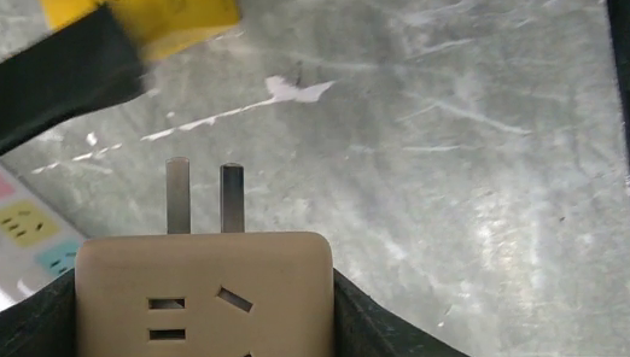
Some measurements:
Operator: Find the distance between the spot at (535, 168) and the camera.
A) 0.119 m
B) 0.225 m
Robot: B)
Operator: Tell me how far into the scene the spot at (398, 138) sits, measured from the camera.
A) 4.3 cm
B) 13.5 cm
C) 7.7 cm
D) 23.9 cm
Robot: D)
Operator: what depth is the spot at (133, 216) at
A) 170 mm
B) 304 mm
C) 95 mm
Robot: B)
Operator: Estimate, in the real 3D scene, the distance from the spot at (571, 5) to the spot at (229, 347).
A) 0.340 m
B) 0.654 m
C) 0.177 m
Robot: C)
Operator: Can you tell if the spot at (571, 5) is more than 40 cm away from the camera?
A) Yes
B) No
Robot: B)
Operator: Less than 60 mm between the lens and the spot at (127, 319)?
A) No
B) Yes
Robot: A)
